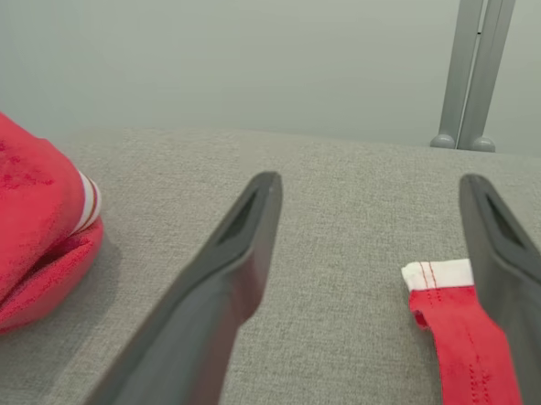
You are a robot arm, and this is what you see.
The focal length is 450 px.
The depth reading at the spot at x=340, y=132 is 718 millimetres.
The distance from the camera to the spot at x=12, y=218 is 224 millimetres.
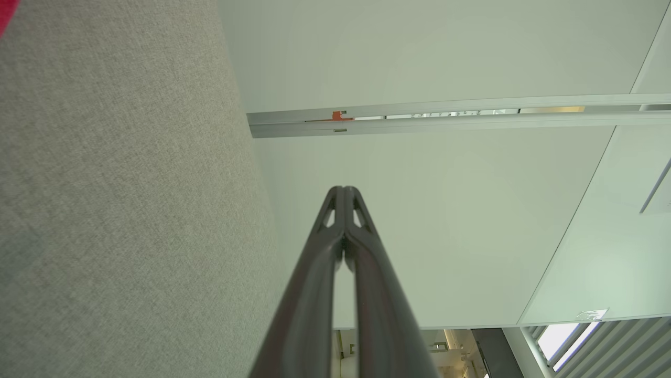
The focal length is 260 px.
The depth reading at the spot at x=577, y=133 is 641 millimetres.
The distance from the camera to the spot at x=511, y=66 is 577 millimetres.
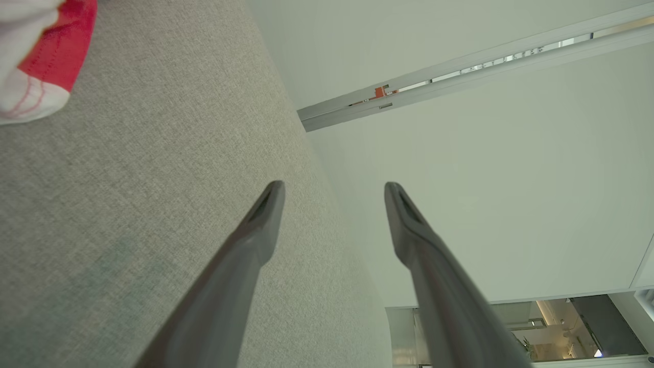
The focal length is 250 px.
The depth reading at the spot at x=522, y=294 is 940 millimetres.
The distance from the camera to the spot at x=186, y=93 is 180 millimetres.
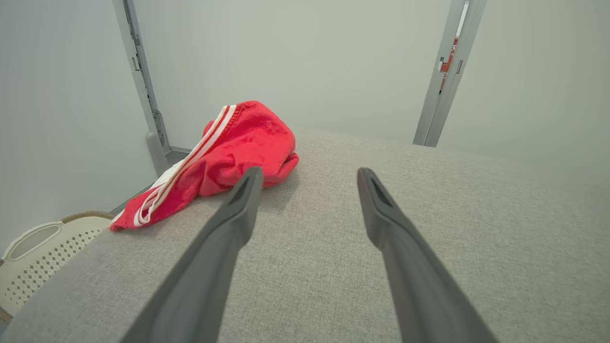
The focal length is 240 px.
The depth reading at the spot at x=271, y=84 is 774 millimetres.
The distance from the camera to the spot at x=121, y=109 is 619 millimetres.
